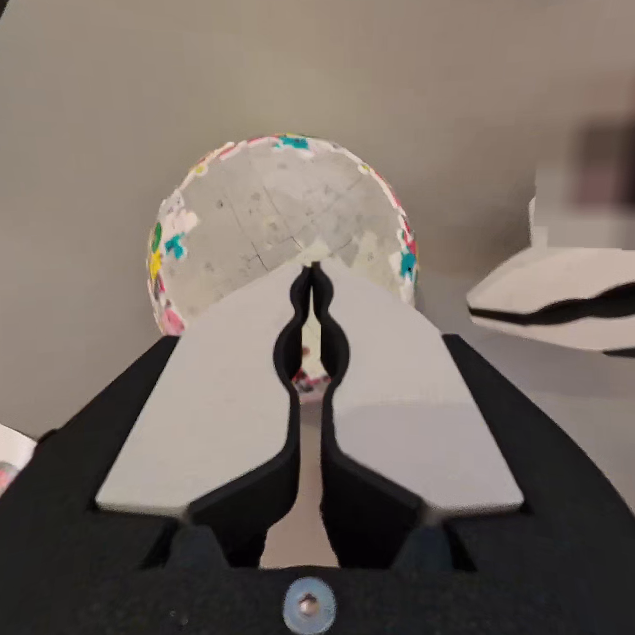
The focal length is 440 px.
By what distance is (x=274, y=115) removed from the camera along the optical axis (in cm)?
28.4

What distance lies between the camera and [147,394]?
0.267 ft

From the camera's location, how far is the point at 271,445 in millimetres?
72

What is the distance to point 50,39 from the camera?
11.45 inches

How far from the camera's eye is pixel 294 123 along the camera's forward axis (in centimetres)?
28.3

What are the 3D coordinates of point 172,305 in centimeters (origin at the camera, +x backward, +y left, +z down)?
(-17.5, 5.7, -0.5)

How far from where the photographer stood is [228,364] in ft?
0.288

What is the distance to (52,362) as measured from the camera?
11.87 inches

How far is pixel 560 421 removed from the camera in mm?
281

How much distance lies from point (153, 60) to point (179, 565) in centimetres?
32.0

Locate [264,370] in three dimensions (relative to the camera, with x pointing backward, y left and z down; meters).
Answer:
(-0.087, 0.010, 0.010)

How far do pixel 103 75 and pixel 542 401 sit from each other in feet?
1.170

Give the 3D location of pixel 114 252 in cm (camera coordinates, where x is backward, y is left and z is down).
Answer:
(-29.5, 13.7, -4.4)

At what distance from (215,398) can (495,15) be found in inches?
12.16

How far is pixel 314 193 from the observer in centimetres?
17.1
